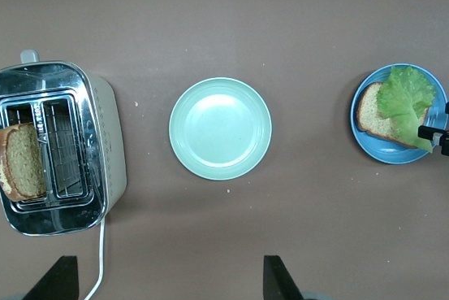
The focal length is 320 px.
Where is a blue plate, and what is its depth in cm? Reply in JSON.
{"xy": [390, 152], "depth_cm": 63.2}
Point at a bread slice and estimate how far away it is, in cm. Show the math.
Location: (19, 164)
Endpoints: (11, 126), (25, 199)
Apparent span = √((25 − 11)² + (199 − 126)²) = 74 px
Actual span ≈ 10.1 cm
Distance = focal length × actual span ÷ apparent span = 320 × 10.1 ÷ 74 = 43.7 cm
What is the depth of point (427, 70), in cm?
63.5
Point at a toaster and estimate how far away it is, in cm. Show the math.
Location: (71, 109)
Endpoints: (44, 61), (68, 231)
Apparent span = √((68 − 44)² + (231 − 61)²) = 172 px
Actual span ≈ 24.2 cm
Distance = focal length × actual span ÷ apparent span = 320 × 24.2 ÷ 172 = 45.0 cm
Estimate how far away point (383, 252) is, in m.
0.661
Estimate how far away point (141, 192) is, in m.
0.636
